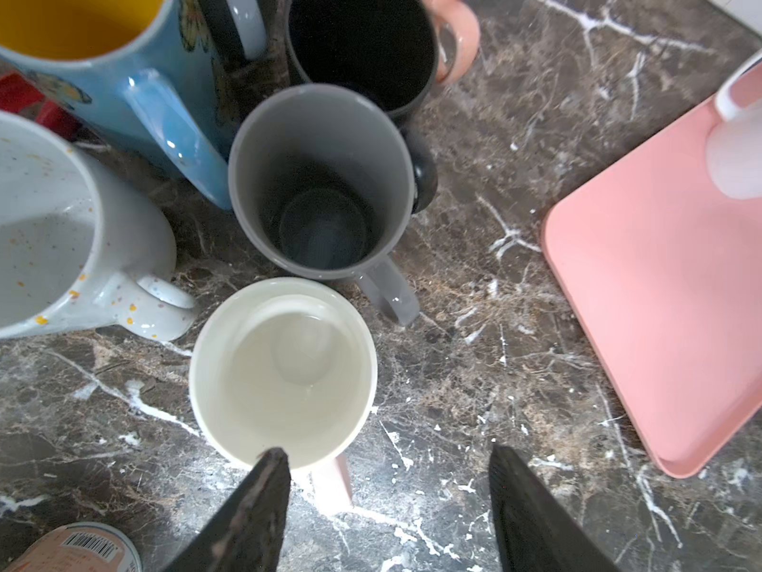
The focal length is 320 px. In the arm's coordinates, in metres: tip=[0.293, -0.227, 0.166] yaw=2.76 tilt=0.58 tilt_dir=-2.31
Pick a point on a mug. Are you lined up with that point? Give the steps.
Mug: at (56, 247)
Spot straight below the gripper: (352, 401)
Error right in the picture ≈ -0.185 m
Error up in the picture ≈ 0.084 m
Picture right, in the arm's axes = (cos(yaw), sin(yaw)) = (cos(2.76), sin(2.76)) = (-0.928, 0.372)
Picture up, in the arm's axes = (-sin(yaw), cos(yaw)) = (-0.372, -0.928)
Move = error right · picture right + error up · picture up = -0.185 · (-0.928, 0.372) + 0.084 · (-0.372, -0.928) = (0.140, -0.147) m
Goal = tip + move = (0.293, -0.227) + (0.140, -0.147) = (0.433, -0.374) m
Distance to move = √(0.140² + (-0.147)²) = 0.203 m
Lined up (within 0.02 m)? 0.203 ≥ 0.02, so no
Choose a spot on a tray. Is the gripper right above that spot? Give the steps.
Tray: at (704, 282)
Spot straight below the gripper: (352, 401)
Error right in the picture ≈ 0.365 m
Error up in the picture ≈ 0.071 m
Picture right, in the arm's axes = (cos(yaw), sin(yaw)) = (cos(2.76), sin(2.76)) = (-0.928, 0.372)
Picture up, in the arm's axes = (-sin(yaw), cos(yaw)) = (-0.372, -0.928)
Move = error right · picture right + error up · picture up = 0.365 · (-0.928, 0.372) + 0.071 · (-0.372, -0.928) = (-0.365, 0.070) m
Goal = tip + move = (0.293, -0.227) + (-0.365, 0.070) = (-0.072, -0.157) m
Distance to move = √((-0.365)² + 0.070²) = 0.372 m
Lined up (within 0.02 m)? 0.372 ≥ 0.02, so no
